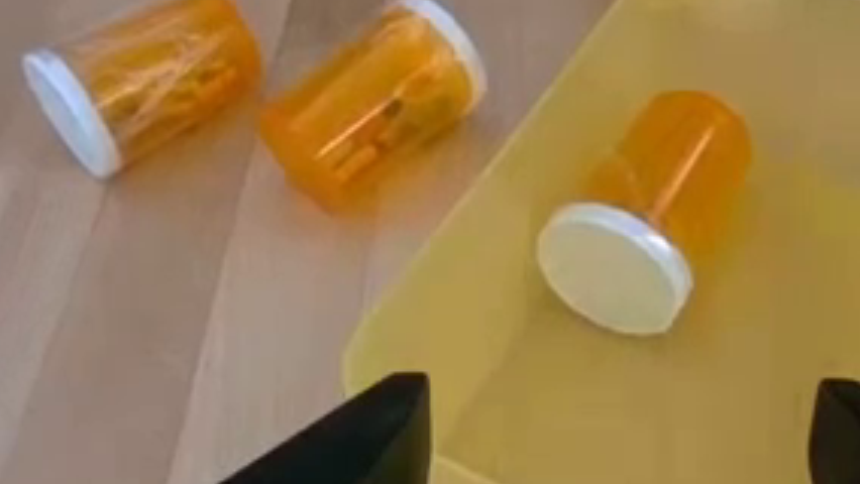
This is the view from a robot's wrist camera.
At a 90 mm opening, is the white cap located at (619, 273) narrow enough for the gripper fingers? yes
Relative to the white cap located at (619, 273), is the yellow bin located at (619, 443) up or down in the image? down
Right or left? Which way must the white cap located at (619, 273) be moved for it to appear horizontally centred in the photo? left
